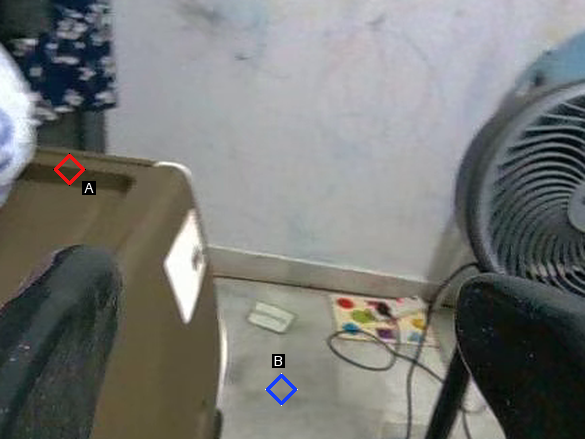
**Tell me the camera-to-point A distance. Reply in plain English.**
Measured from the camera, point A is 0.410 m away.

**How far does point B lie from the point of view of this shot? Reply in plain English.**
The estimated depth of point B from the camera is 1.149 m.

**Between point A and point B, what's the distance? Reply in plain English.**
From point A to point B it is 0.855 m.

